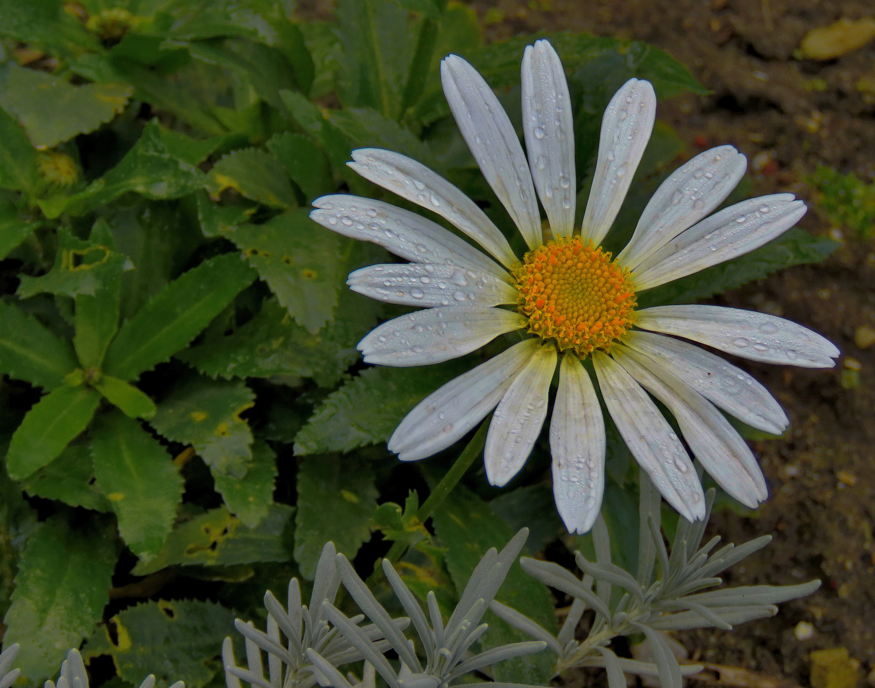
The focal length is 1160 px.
Give the depth of the daisy petal near (742,334) relative to the camera. (in inches)
About 6.3 inches
Give the depth of the spot at (391,281) relative to the camera. (in inches)
About 5.9 inches
Give the depth of the green leaf near (743,269) relative to the camera. (in inches)
About 7.6 inches
Give the depth of the orange disc floret relative to the camera. (in inches)
About 6.6 inches
Give the depth of the leaf with yellow spots near (224,541) relative to the camera. (in inches)
About 7.1 inches
Give the depth of the plant stem near (446,484) relative to the camera. (in inches)
About 6.1 inches
